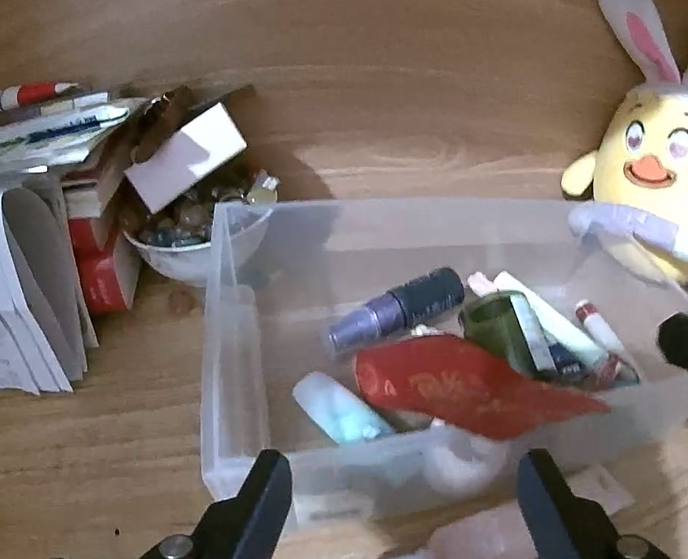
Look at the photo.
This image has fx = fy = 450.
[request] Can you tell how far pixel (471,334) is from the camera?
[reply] About 228 millimeters
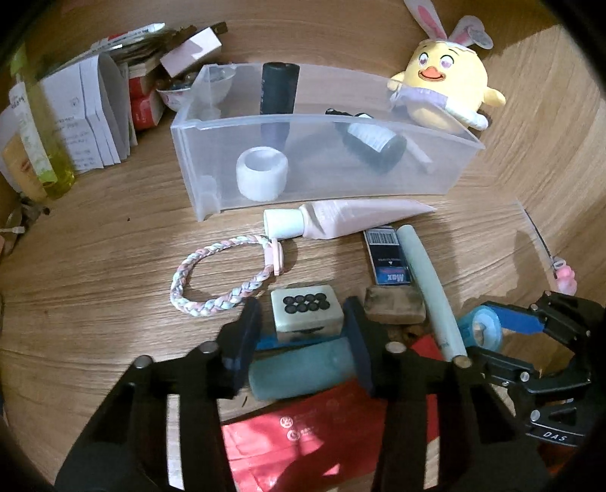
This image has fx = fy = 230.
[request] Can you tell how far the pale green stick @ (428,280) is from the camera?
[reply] About 132 millimeters
